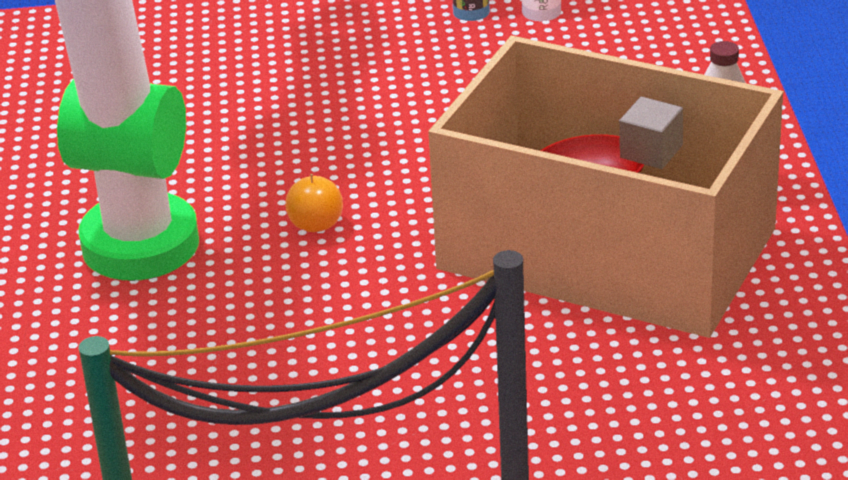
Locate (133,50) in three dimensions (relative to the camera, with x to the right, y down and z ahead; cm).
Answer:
(-28.5, -18.6, 211.1)

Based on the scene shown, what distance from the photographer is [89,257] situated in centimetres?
224.7

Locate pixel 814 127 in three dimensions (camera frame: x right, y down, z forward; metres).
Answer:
(0.686, -0.198, 3.782)

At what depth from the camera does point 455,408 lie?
2.05m

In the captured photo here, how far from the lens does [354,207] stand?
7.648 ft

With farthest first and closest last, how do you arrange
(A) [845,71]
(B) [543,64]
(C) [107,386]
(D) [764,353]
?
(A) [845,71] > (B) [543,64] > (D) [764,353] > (C) [107,386]

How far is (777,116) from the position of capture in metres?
2.16

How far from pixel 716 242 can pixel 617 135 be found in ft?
0.83

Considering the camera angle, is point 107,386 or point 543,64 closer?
point 107,386

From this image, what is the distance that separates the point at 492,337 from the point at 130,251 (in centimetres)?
39.1

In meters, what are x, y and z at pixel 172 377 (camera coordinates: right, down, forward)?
(-0.210, 0.115, 1.796)

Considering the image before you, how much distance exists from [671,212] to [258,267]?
45.8 cm

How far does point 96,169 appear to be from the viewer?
7.209ft

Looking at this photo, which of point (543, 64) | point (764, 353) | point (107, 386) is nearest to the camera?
point (107, 386)

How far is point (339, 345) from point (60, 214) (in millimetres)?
399

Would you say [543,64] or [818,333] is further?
[543,64]

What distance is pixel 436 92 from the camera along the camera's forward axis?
8.247 ft

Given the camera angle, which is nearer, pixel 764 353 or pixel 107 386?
pixel 107 386

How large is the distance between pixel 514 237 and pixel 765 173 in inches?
10.32

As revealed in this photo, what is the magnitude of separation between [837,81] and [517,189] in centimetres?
190.9

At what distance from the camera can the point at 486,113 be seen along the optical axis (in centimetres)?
224.0

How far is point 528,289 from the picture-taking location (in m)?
2.19

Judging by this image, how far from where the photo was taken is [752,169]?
83.53 inches
